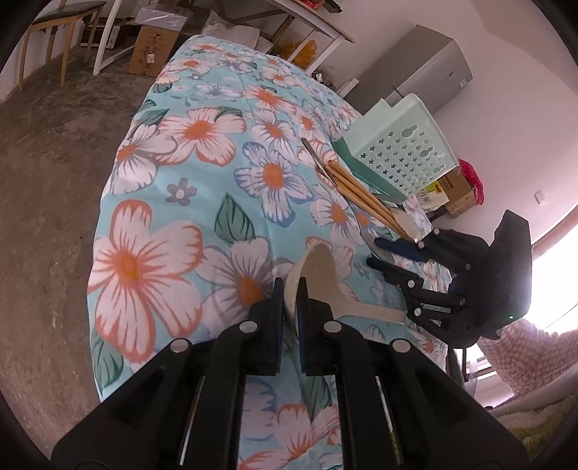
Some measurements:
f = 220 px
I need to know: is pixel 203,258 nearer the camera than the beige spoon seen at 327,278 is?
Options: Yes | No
Yes
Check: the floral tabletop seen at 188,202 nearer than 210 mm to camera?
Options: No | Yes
Yes
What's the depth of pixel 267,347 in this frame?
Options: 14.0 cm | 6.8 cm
6.8 cm
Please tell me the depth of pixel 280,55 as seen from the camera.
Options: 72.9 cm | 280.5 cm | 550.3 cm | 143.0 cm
143.0 cm
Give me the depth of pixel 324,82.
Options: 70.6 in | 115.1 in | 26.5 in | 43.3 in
70.6 in
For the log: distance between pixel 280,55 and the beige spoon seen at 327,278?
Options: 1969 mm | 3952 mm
1969 mm
